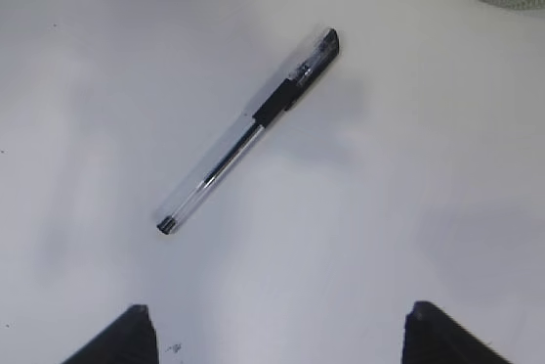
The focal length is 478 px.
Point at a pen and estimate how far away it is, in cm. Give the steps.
Location: (249, 131)
Edges: (166, 234), (337, 35)
Apparent size = √((337 - 166)² + (234 - 35)²) = 262 px
True size ≈ 14.8 cm
Distance from the camera = focal length × true size / apparent size = 478 × 14.8 / 262 = 27.0 cm
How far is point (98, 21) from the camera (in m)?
0.266
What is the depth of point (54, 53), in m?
0.264
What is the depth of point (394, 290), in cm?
29.1
